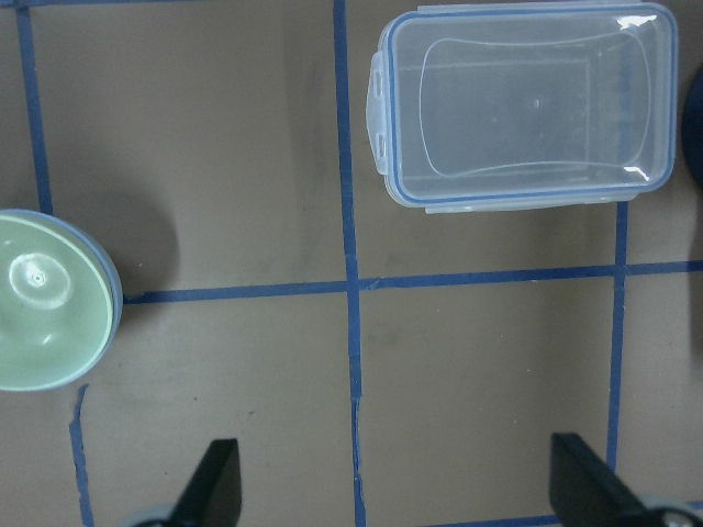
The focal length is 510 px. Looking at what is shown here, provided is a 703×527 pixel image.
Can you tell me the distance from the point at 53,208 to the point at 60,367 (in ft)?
0.426

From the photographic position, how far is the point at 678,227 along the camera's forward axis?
45.2cm

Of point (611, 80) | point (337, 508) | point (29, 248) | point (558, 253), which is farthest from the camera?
point (337, 508)

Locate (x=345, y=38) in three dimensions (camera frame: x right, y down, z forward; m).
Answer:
(-0.006, -0.181, 0.407)

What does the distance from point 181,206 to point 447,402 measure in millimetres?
289

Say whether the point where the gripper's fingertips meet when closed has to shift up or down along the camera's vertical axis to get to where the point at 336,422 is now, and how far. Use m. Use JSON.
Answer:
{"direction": "down", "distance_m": 0.084}

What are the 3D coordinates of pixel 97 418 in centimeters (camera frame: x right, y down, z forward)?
(-22.4, 13.5, 44.6)

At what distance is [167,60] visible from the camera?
401mm

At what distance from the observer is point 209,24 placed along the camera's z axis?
398 millimetres

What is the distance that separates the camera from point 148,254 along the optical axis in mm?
427

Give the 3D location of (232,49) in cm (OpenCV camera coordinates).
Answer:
(-9.5, -17.0, 40.3)

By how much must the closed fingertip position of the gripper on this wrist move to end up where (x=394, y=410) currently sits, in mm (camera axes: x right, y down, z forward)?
(26, 73, 301)

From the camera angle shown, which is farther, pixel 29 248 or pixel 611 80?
pixel 29 248

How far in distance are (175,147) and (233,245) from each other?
0.299ft

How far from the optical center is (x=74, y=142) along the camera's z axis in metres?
0.408

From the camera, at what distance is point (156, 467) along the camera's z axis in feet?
1.495

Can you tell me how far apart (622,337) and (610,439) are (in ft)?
0.331

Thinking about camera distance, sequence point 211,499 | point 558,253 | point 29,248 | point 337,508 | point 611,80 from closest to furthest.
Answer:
point 211,499 → point 611,80 → point 29,248 → point 558,253 → point 337,508

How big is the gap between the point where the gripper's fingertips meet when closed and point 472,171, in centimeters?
24.3

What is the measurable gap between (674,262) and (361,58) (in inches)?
12.99

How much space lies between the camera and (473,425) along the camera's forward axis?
469 mm

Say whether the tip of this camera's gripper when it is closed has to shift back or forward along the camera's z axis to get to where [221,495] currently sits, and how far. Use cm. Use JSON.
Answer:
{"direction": "back", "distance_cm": 3.5}

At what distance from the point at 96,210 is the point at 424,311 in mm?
289

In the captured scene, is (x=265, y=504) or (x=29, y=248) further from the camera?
(x=265, y=504)

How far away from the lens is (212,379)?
17.58 inches

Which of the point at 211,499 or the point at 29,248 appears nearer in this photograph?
the point at 211,499

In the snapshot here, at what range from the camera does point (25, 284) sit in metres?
0.406
